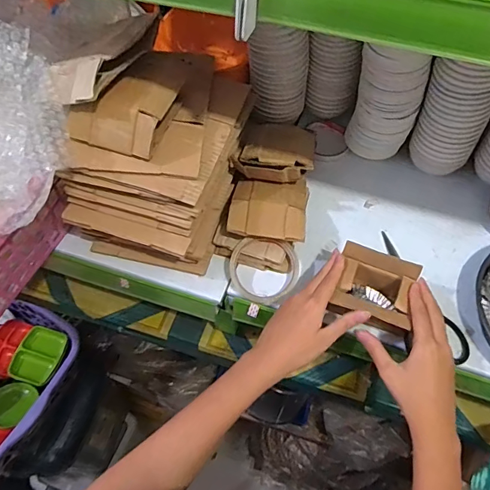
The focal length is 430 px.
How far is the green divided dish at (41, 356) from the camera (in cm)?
78.8
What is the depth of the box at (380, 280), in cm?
51.4
